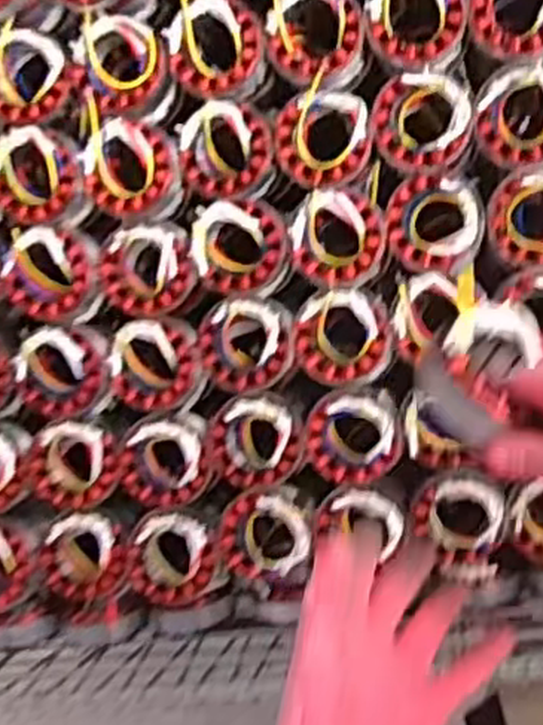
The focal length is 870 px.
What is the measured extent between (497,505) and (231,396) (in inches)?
10.26

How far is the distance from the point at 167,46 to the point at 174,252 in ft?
0.596

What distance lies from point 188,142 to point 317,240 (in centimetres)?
14.7

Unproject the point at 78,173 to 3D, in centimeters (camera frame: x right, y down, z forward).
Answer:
(-17.6, -17.3, 80.9)

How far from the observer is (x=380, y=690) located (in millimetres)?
411

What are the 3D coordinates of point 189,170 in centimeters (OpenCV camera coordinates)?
(-7.4, -17.6, 80.3)

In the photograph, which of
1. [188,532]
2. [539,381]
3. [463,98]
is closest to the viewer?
[539,381]

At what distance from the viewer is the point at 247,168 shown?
783 millimetres

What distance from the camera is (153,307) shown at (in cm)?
82.6

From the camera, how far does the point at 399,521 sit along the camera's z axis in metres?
0.779

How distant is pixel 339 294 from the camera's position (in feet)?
2.498

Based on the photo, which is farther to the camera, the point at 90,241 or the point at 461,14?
the point at 90,241

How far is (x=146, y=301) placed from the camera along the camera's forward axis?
0.831 meters

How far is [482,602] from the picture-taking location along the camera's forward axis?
82.6cm

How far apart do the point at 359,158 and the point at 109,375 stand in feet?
1.001

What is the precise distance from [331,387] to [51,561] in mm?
319

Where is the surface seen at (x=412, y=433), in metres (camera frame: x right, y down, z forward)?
(0.126, 0.064, 0.772)

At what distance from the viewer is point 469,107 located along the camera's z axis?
0.733m

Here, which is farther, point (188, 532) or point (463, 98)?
point (188, 532)

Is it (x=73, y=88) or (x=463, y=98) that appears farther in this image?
(x=73, y=88)

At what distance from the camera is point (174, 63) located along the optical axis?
78.0 cm

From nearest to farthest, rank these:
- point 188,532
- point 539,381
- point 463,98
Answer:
point 539,381 < point 463,98 < point 188,532

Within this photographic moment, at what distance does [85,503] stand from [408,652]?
461 mm
